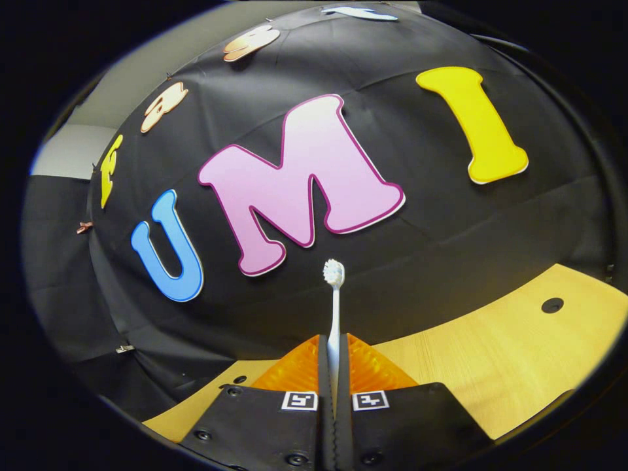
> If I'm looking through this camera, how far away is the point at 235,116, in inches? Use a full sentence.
In this image, the depth of the point at 235,116 is roughly 15.8 in.
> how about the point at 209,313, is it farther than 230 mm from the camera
yes
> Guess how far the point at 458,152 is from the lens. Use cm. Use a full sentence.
From where the picture was taken, the point at 458,152 is about 30.6 cm away.
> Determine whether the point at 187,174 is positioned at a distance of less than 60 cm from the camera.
yes
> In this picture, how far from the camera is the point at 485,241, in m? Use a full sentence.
The distance from the camera to the point at 485,241 is 0.332 m.
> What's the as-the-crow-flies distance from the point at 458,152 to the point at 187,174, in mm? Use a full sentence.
The segment joining the point at 458,152 and the point at 187,174 has a length of 624 mm.
